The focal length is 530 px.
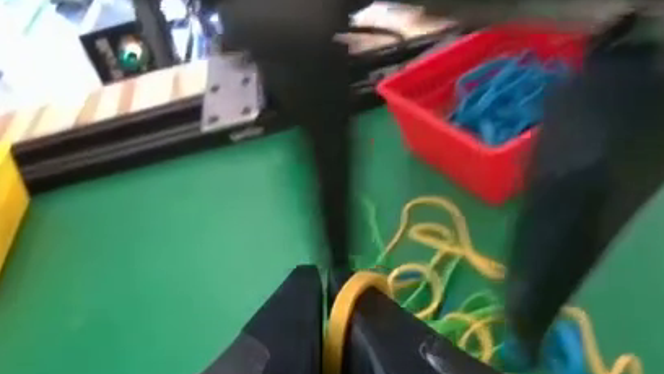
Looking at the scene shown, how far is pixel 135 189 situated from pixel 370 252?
213mm

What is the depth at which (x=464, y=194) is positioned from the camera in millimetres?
355

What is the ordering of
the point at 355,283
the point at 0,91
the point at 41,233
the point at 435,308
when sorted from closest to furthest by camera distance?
1. the point at 355,283
2. the point at 435,308
3. the point at 41,233
4. the point at 0,91

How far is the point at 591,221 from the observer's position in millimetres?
120

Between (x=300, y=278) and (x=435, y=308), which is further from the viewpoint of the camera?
(x=435, y=308)

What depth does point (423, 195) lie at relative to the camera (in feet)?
1.181

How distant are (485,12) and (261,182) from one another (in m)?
0.297

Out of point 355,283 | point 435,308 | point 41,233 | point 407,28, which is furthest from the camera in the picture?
point 407,28

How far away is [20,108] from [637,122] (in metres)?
0.631

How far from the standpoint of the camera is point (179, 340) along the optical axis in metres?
0.303

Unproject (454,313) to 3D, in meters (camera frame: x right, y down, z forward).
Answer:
(0.064, 0.066, 0.283)

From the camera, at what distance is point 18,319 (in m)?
0.337

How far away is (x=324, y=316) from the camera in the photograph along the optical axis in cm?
8.5

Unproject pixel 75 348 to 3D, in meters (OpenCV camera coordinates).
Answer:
(-0.160, 0.101, 0.311)

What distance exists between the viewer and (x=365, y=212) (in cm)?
35.6

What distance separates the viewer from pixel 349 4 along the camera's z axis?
11.2 cm

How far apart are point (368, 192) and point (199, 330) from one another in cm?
14.7

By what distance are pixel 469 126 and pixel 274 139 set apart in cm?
15.8

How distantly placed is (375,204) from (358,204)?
0.036 feet

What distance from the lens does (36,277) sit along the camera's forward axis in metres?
0.366

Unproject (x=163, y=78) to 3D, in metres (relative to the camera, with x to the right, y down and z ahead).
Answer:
(-0.181, -0.116, 0.554)

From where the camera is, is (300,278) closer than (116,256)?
Yes
